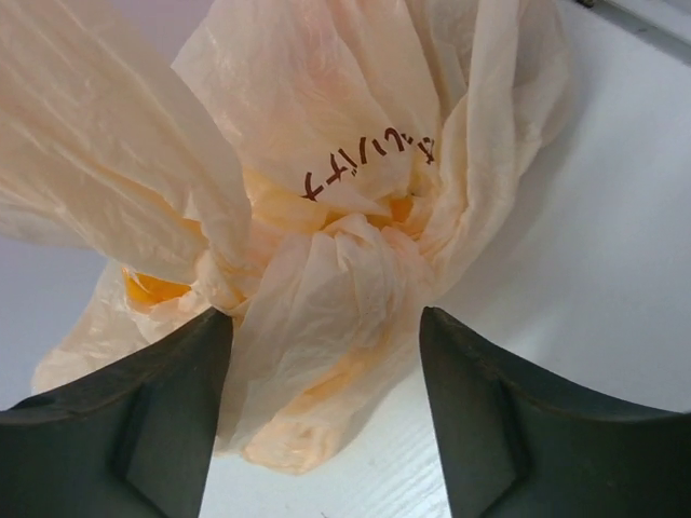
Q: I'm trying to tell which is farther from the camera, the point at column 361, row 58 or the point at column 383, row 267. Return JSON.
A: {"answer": "point at column 361, row 58"}
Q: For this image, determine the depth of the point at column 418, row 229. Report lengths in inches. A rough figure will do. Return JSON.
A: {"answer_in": 7}
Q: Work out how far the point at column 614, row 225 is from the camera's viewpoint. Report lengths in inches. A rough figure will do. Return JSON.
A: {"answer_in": 7}
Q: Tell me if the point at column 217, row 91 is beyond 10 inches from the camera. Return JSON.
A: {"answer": false}
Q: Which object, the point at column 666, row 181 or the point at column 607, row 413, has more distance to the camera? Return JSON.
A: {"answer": "point at column 666, row 181"}
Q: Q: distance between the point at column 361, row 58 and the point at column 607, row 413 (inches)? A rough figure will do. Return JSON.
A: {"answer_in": 6}
